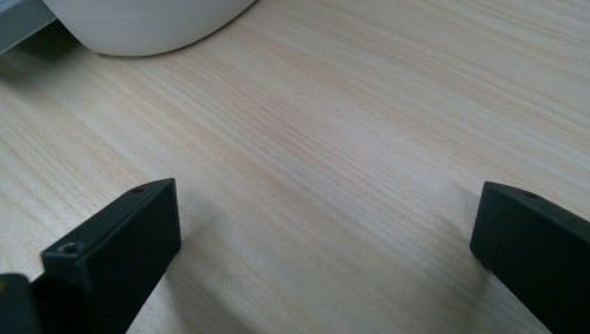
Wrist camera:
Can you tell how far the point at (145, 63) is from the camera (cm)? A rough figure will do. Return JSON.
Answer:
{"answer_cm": 13}
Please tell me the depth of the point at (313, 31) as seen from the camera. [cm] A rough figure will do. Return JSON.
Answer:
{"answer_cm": 14}
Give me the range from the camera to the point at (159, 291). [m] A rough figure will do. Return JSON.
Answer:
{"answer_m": 0.09}
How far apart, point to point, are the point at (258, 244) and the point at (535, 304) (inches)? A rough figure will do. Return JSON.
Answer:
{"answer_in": 3}
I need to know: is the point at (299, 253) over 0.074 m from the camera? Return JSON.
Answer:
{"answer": true}
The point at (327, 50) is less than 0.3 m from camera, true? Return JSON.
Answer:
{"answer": true}
